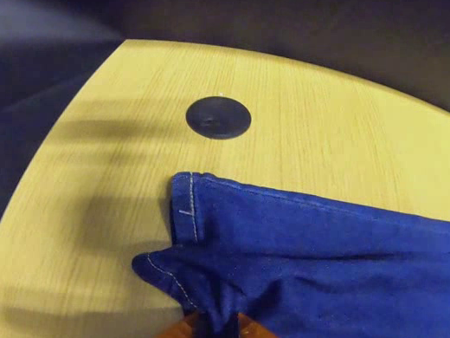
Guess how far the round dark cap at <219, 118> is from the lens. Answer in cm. 23.3 cm.
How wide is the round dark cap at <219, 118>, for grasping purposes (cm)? 5.7 cm.
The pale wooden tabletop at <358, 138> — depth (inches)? 9.2 in.
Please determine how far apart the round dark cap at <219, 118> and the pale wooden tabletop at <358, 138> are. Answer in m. 0.133 m.
